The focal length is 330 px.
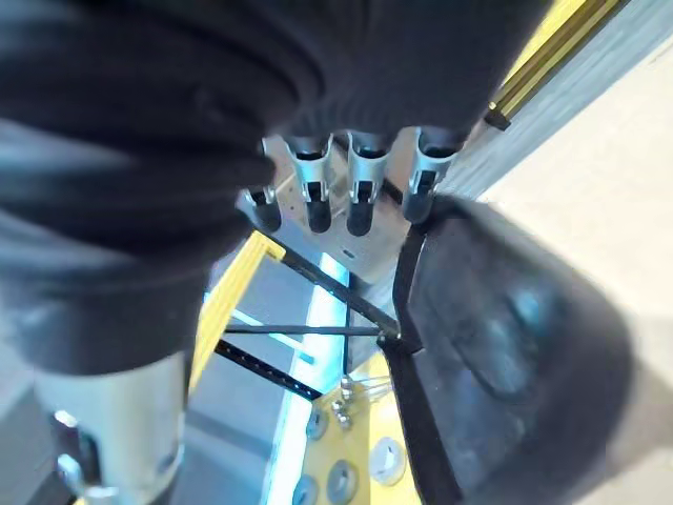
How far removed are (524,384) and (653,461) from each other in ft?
0.24

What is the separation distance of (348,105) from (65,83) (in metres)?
0.06

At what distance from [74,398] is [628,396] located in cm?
25.8

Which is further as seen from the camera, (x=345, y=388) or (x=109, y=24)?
(x=345, y=388)

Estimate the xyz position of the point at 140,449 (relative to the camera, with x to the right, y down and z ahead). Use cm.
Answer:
(-4.6, 4.6, 8.3)

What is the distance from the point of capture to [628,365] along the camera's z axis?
0.19 meters

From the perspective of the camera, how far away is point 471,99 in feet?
0.28

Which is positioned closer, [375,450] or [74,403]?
[74,403]

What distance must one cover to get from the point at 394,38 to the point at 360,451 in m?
0.74

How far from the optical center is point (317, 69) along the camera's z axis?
66mm

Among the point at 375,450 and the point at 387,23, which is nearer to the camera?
the point at 387,23

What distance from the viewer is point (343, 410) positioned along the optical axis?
79.2 centimetres

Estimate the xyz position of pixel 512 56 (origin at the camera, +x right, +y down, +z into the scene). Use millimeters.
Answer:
(44, -49, 76)

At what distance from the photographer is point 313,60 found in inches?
2.49

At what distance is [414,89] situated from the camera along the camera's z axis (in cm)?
7.9

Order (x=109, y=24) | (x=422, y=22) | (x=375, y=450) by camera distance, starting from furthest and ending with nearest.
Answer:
(x=375, y=450) > (x=422, y=22) > (x=109, y=24)

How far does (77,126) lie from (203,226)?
2.6 cm

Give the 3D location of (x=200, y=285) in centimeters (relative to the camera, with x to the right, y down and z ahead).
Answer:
(-2.8, 0.4, 7.5)

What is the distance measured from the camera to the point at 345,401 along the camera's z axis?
807 millimetres

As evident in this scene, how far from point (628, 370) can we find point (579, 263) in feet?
0.31

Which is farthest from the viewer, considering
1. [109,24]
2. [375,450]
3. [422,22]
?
[375,450]

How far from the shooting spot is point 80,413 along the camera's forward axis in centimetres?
7.4

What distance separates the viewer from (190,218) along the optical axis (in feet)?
0.21
